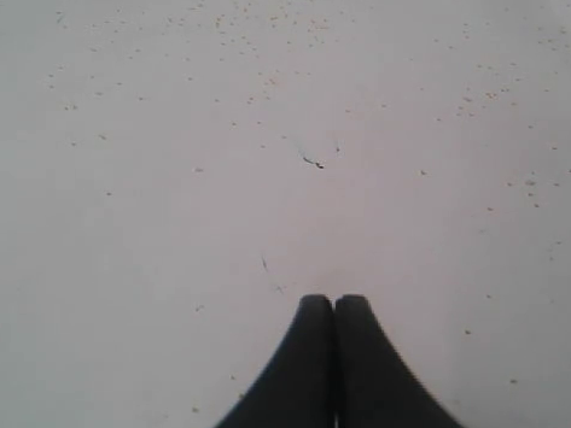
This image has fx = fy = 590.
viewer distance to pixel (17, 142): 0.359 m
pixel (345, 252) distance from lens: 0.280 m
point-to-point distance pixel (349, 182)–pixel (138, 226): 0.109 m
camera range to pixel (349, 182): 0.308 m
